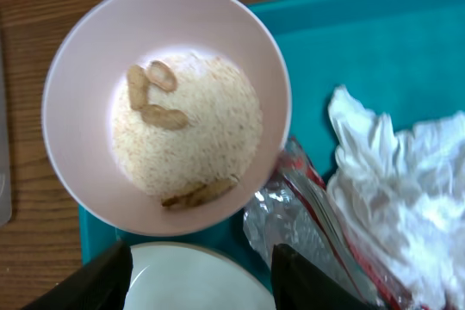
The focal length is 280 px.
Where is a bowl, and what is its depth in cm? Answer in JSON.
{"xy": [129, 29], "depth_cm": 15.2}
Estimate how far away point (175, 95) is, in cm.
16.9
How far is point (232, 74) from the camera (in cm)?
16.4
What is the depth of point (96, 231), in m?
0.17
